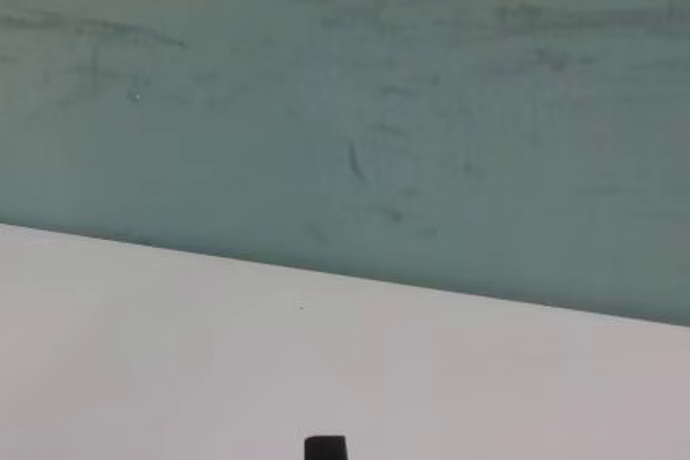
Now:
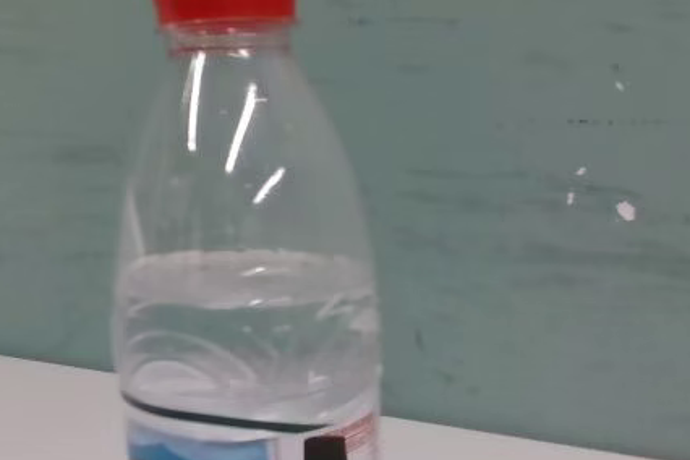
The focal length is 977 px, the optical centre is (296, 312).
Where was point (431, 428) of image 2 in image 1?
[372, 285]
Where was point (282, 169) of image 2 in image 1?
out of view
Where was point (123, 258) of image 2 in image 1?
out of view
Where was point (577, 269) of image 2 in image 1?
[572, 41]
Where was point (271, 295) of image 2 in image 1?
out of view
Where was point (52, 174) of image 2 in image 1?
out of view
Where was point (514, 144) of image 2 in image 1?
out of view
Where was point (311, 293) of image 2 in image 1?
out of view
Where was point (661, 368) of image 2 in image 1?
out of view
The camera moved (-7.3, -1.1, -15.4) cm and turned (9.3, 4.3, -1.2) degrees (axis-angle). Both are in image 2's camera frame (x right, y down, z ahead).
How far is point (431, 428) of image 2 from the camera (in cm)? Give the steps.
Match in image 1: (372, 285)
Lens distortion: small
Without the rotation = (372, 285) rotated by (-9.3, -4.3, 1.2) degrees = (298, 445)
Disparity in x = 298 - 431 = -133 px
Pixels from centre = 298 - 296 = 2 px
Depth = (focal length · move right - pixels from centre · move ahead) / disparity = (977 · (-7.3) - 2 · (-15.4)) / (-133) = (-7132.1 - (-30.8)) / (-133) = -7101.3 / (-133) = 53.4 cm
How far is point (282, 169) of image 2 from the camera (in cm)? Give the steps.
Match in image 1: out of view, so can't triangulate
Estimated depth ≈ 21.3 cm
